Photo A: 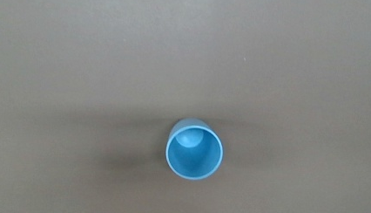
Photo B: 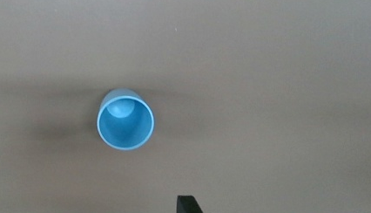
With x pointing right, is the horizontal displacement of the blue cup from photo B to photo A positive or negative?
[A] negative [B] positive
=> B
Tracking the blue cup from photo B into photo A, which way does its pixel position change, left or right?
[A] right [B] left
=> A
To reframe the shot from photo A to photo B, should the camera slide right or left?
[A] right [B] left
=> A
